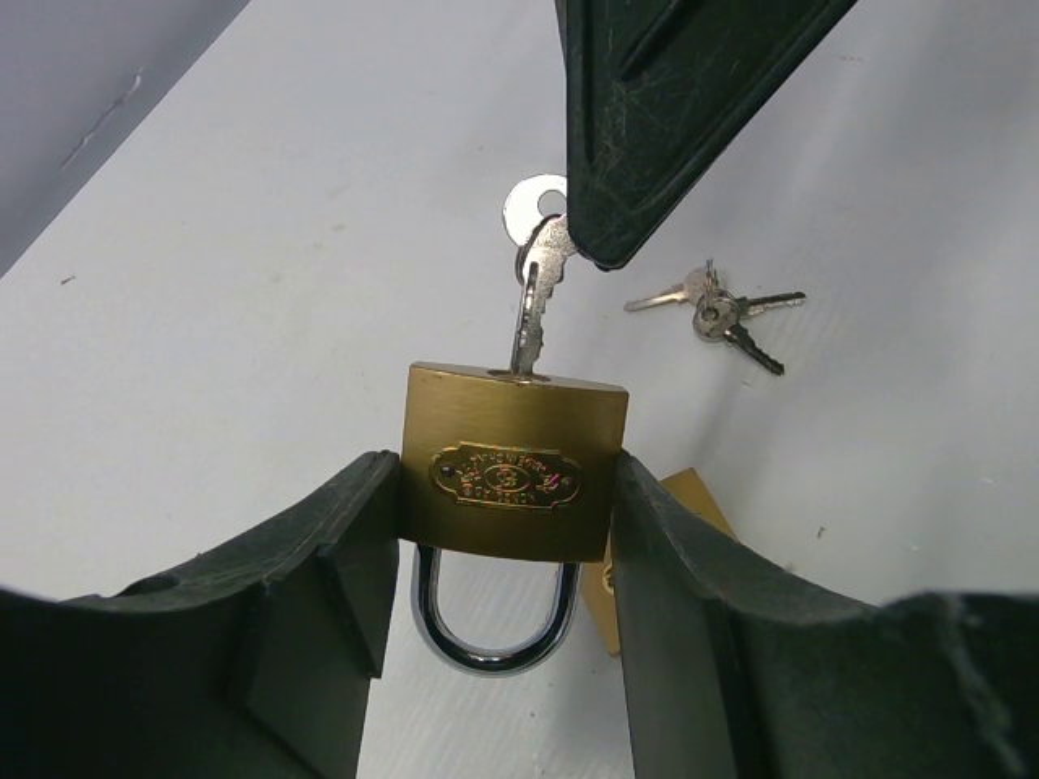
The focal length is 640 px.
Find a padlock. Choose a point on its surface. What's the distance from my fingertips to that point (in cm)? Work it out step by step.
Where the fingertips would meet: at (506, 465), depth ≈ 15.0 cm
Padlock: at (507, 455), depth ≈ 13.4 cm
Ahead = object depth - fingertip depth = 13.4 - 15.0 = -1.6 cm
Right of the fingertips ≈ 0.1 cm
Down from the fingertips ≈ -0.4 cm
Distance = √(ahead² + right² + down²) = √((-1.6)² + 0.1² + (-0.4)²) = 1.7 cm
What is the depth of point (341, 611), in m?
0.038
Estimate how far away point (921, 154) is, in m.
0.273
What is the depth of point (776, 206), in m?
0.284
